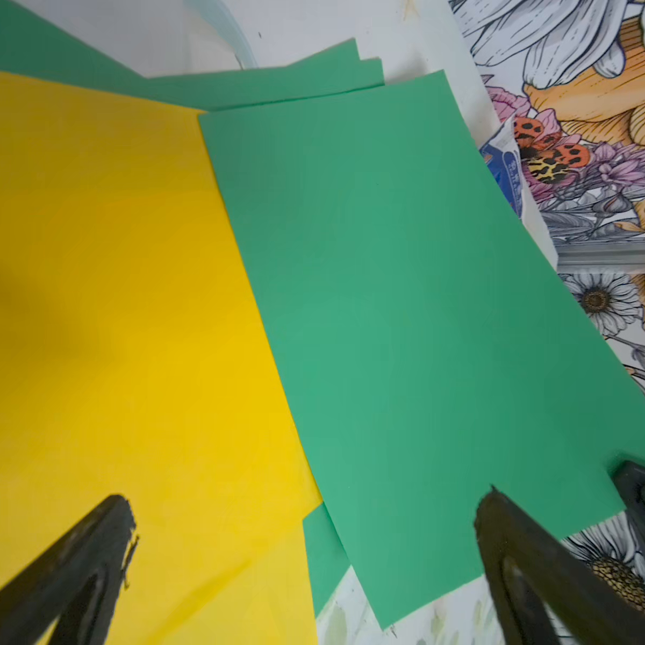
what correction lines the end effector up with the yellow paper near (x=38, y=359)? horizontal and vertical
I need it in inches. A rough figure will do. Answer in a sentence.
The horizontal and vertical correction to target the yellow paper near (x=38, y=359) is 4 in left and 1 in up.

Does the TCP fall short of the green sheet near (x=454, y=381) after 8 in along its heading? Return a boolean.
False

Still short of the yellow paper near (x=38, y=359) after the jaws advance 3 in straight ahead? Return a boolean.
False

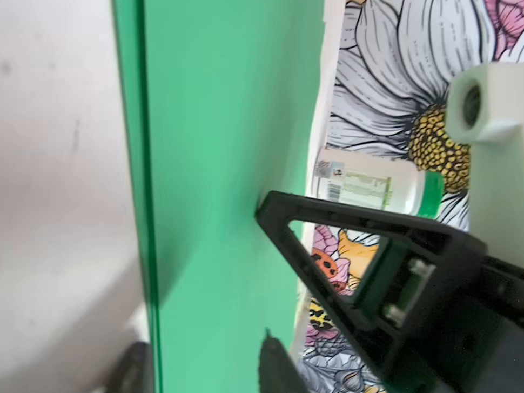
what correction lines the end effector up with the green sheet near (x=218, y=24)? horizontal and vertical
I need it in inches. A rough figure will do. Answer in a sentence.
The horizontal and vertical correction to target the green sheet near (x=218, y=24) is 0 in right and 3 in up.

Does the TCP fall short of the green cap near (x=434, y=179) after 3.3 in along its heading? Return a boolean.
True

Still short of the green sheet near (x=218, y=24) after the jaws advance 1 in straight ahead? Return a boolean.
True

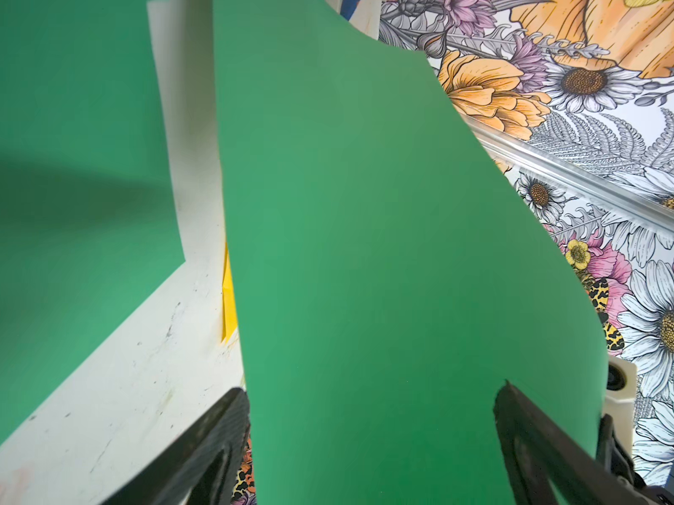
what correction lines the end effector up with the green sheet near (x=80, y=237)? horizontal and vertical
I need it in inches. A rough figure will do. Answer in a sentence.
The horizontal and vertical correction to target the green sheet near (x=80, y=237) is 4 in left and 2 in up.

